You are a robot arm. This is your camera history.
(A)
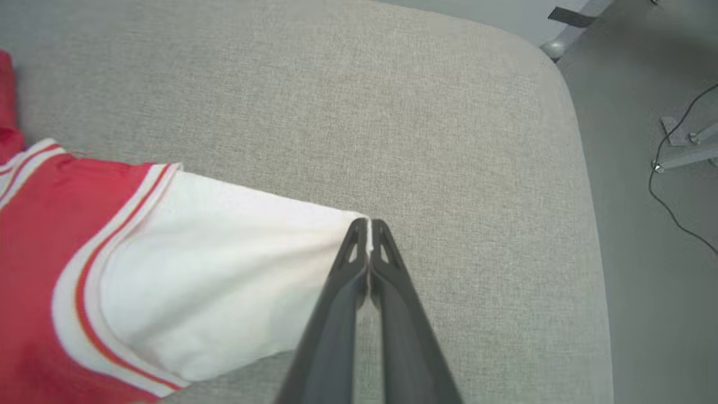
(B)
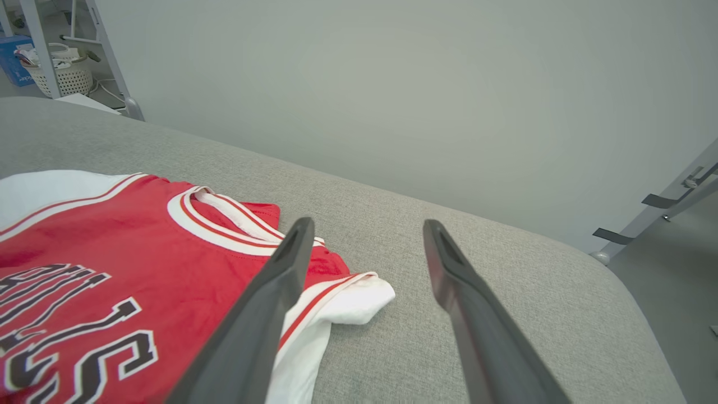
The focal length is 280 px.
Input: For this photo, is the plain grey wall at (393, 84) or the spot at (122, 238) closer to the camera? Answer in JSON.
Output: {"value": "spot at (122, 238)"}
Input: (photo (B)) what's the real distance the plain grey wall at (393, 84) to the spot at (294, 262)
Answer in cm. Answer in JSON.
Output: {"value_cm": 44.3}
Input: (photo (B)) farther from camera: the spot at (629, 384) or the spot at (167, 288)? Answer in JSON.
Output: {"value": "spot at (629, 384)"}
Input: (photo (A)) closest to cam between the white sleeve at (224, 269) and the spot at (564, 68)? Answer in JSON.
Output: {"value": "white sleeve at (224, 269)"}
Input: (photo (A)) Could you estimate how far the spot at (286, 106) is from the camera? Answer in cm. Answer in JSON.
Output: {"value_cm": 20.4}
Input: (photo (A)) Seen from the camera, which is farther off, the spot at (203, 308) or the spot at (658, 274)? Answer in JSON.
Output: {"value": "spot at (658, 274)"}
